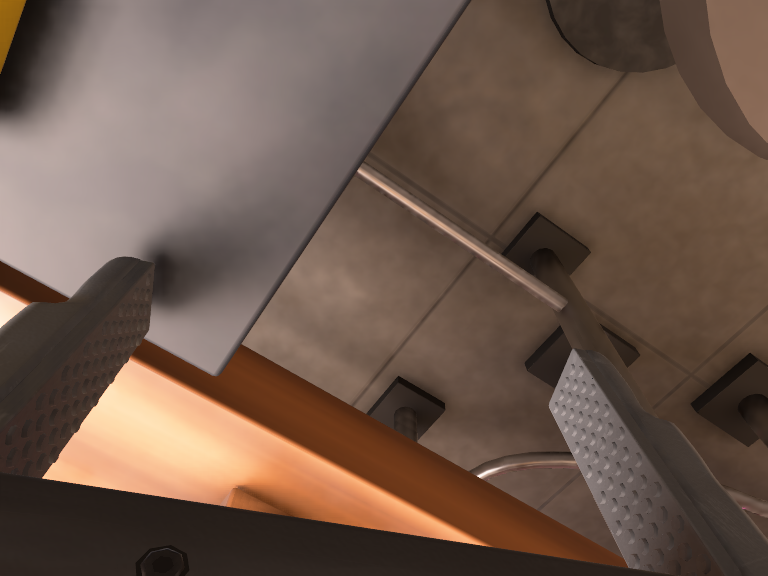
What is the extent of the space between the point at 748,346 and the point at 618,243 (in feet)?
1.375

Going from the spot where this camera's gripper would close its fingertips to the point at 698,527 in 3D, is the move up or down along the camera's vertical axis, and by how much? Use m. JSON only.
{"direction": "down", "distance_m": 0.028}

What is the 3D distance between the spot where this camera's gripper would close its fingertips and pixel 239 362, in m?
0.122

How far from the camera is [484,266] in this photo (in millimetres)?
1231

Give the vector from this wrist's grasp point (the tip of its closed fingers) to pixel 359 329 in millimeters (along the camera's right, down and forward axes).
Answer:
(-51, 82, 1157)

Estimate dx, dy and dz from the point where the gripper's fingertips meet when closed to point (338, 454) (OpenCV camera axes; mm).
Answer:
(-15, 59, 96)

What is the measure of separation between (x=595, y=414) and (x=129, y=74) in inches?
5.25

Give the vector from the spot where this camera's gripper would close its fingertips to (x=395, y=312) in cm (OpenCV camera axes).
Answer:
(3.1, 4.2, 113.5)

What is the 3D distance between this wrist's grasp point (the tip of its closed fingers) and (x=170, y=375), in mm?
110

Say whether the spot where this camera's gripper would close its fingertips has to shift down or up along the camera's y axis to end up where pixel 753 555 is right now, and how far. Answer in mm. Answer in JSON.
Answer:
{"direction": "down", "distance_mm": 31}

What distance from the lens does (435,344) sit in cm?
132.1

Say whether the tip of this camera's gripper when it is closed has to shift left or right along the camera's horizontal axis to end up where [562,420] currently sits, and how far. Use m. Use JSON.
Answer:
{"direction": "right", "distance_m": 0.053}

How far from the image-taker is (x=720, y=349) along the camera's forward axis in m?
1.303

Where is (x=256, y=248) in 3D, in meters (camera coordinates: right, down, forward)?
(-0.032, -0.010, 0.144)

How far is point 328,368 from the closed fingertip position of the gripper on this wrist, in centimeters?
122.7

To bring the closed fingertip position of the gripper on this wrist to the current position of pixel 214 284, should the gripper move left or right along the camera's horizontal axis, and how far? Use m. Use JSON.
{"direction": "left", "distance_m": 0.040}

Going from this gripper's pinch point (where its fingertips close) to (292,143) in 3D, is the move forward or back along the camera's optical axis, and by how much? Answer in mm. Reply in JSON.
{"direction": "back", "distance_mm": 20}

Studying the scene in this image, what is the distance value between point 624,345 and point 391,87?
1.270 meters

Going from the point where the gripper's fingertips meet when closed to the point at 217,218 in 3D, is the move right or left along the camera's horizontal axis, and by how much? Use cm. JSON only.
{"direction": "left", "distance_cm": 3.6}

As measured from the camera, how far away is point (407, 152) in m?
1.128
